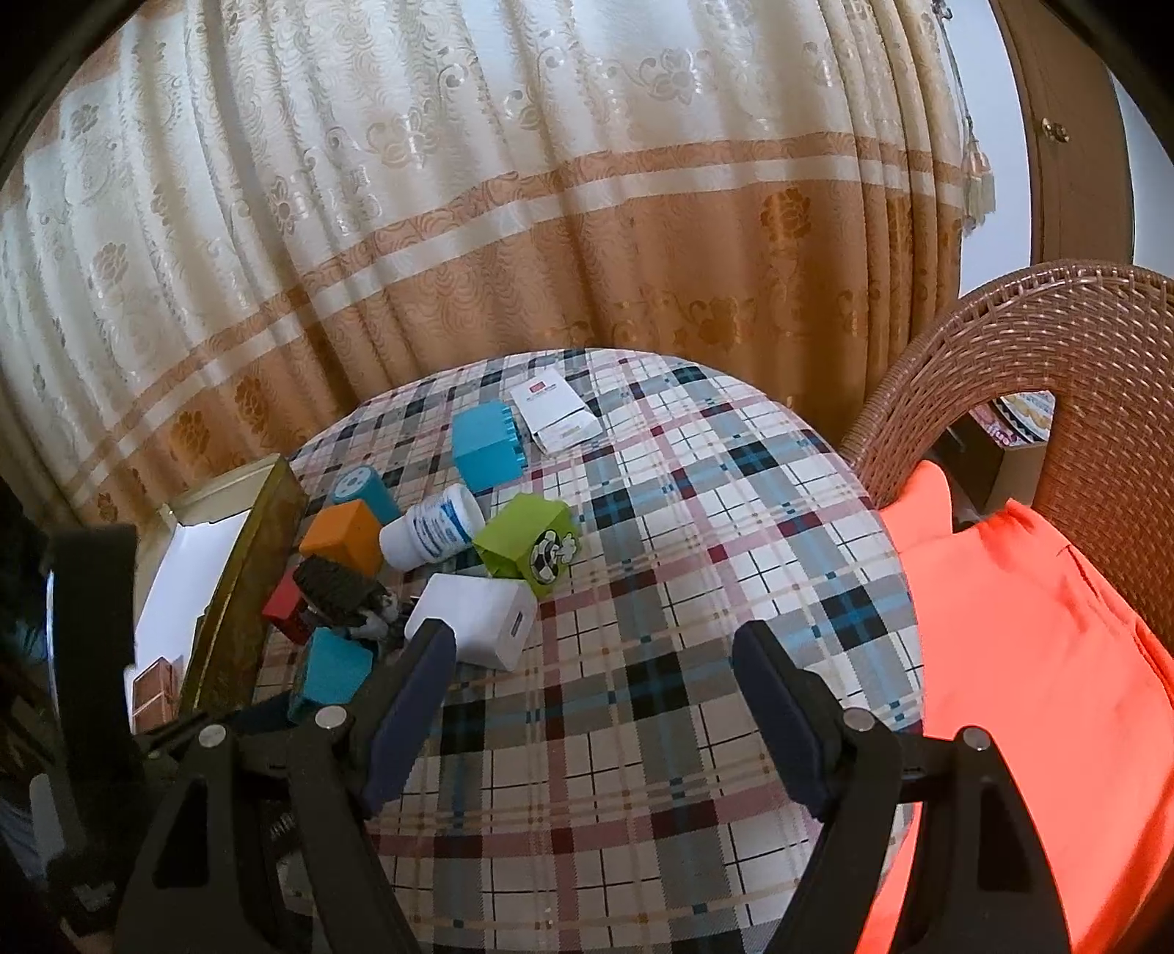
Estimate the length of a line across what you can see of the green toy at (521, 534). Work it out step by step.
Physical span: about 4.2 cm
Edges: (497, 513), (563, 570)
Apparent span = sqrt((563 - 497)^2 + (570 - 513)^2) = 87 px
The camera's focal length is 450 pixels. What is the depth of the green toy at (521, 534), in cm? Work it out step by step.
Distance from the camera = focal length * physical span / apparent span = 450 * 4.2 / 87 = 21.7 cm
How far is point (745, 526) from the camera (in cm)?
20.4
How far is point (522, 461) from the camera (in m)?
0.289
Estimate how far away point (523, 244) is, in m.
0.393
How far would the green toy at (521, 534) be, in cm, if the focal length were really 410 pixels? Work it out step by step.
Distance from the camera = focal length * physical span / apparent span = 410 * 4.2 / 87 = 19.8 cm
